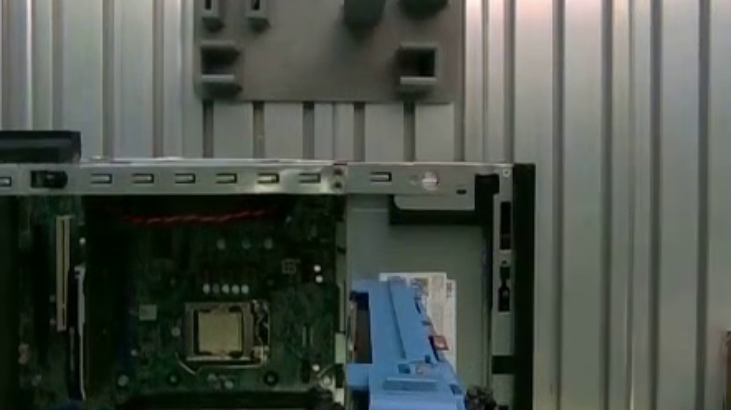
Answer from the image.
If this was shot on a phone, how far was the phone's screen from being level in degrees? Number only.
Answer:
4
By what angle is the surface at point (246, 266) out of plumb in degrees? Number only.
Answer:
87
